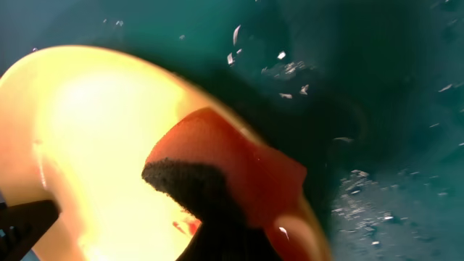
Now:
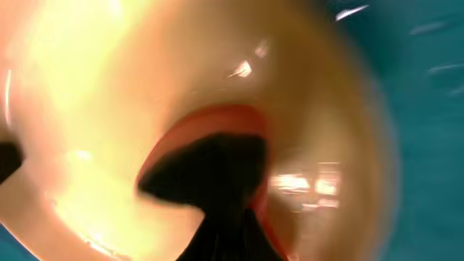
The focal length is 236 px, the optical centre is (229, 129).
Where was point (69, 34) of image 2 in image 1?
[88, 123]
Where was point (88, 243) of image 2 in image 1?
out of view
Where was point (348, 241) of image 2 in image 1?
out of view
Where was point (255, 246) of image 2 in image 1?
on the gripper
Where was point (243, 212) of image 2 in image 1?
on the gripper
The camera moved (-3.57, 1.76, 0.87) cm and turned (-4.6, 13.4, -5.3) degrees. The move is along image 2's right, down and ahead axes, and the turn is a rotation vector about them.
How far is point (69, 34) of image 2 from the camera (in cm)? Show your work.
Same point in image 1: (88, 123)
Lens distortion: small
Corrected for the turn = (88, 123) rotated by (4.6, -13.4, 5.3) degrees = (0, 82)
Disparity in x = 0 - 69 = -69 px
Pixels from centre = 0 - 229 = -229 px
Depth = (focal length · move right - pixels from centre · move ahead) / disparity = (236 · (-3.57) - (-229) · 0.87) / (-69) = (-842.52 - (-199.23)) / (-69) = -643.29 / (-69) = 9.3 cm
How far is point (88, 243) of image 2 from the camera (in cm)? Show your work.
Same point in image 1: out of view, so can't triangulate
Estimated depth ≈ 13.7 cm
